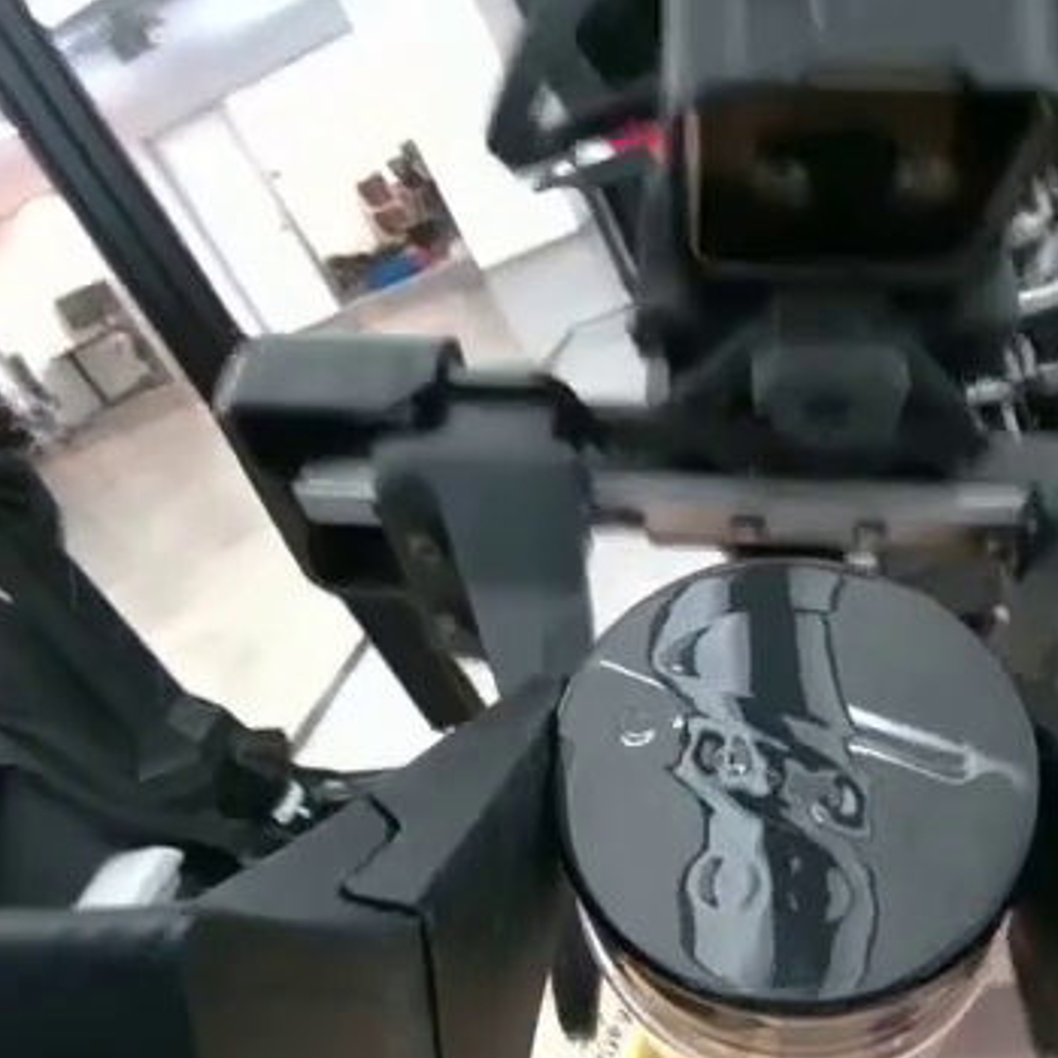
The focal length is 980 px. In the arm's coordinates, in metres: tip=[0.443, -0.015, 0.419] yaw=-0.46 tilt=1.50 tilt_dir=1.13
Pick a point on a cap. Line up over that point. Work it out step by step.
Cap: at (798, 765)
Where the gripper would land: (772, 712)
Gap right in the picture ≈ 0.004 m
Gap up in the picture ≈ -0.021 m
Picture right, in the arm's axes = (cos(yaw), sin(yaw)) = (cos(-0.46), sin(-0.46)) = (0.896, -0.444)
Picture up, in the arm's axes = (-sin(yaw), cos(yaw)) = (0.444, 0.896)
Move = gap right × picture right + gap up × picture up = 0.004 × (0.896, -0.444) + (-0.021) × (0.444, 0.896) = (-0.006, -0.021) m
Goal = tip + move = (0.443, -0.015) + (-0.006, -0.021) = (0.437, -0.036) m
Length of the move = √((-0.006)² + (-0.021)²) = 0.022 m
Already lined up (within 0.02 m)? 0.022 ≥ 0.02, so no
